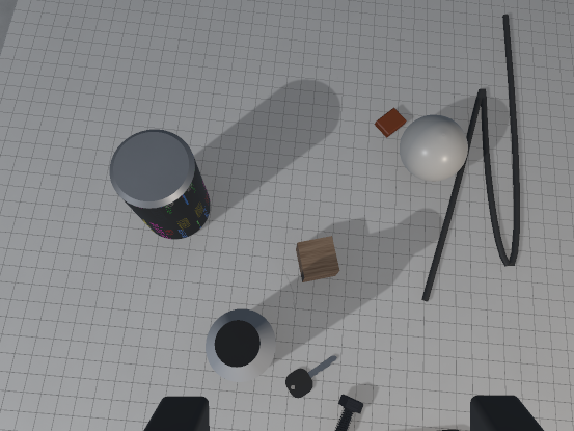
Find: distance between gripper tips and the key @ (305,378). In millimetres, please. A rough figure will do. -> 375
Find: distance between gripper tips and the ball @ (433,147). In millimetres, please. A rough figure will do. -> 396
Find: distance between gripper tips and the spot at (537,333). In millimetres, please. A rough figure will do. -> 450
